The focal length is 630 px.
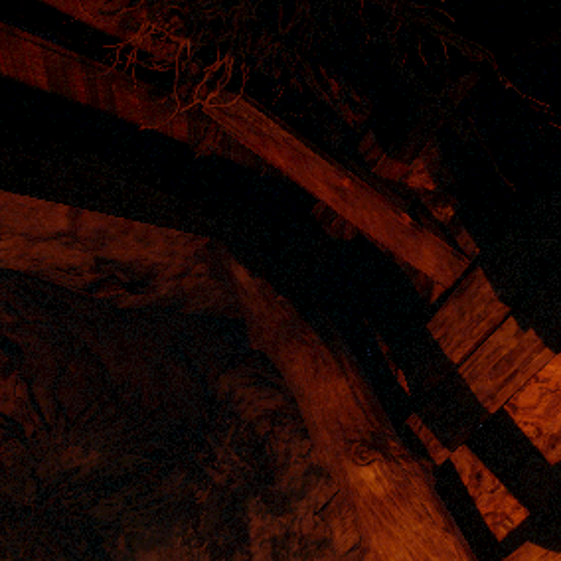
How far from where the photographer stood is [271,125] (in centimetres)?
258

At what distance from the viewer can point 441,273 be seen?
2.71 meters

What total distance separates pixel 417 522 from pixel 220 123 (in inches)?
67.8

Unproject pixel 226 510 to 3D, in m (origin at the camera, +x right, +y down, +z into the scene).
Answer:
(-0.33, 1.49, 4.02)

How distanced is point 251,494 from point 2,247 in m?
2.02

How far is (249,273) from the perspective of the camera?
3.13m

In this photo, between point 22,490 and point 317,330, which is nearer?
point 317,330

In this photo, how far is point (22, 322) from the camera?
3708mm

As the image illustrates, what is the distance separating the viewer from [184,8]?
265 centimetres

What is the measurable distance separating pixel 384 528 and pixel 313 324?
101 centimetres

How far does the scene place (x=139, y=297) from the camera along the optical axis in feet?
11.8

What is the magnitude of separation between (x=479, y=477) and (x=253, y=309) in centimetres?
132

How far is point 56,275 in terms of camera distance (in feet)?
11.0

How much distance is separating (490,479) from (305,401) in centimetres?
88

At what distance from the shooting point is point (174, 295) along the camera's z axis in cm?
370

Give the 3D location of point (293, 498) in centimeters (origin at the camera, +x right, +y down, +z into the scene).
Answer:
(9, 135, 379)

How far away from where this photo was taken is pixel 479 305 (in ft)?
8.26

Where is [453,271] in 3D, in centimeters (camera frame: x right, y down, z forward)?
(76, -3, 270)

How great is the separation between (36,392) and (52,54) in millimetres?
2024
